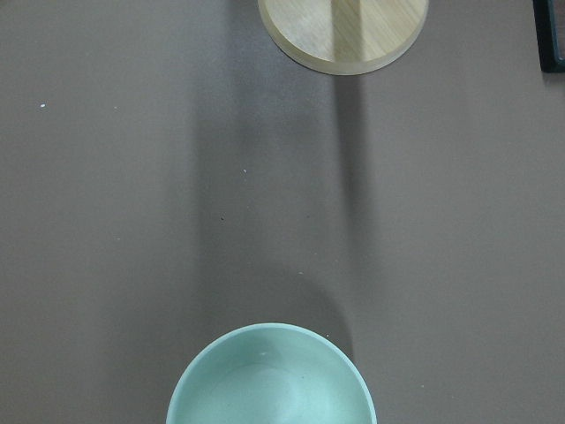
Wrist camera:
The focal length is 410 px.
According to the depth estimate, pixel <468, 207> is 34.1cm from the camera.
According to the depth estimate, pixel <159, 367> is 32.0cm from the camera.
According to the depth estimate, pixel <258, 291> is 33.0cm from the camera.
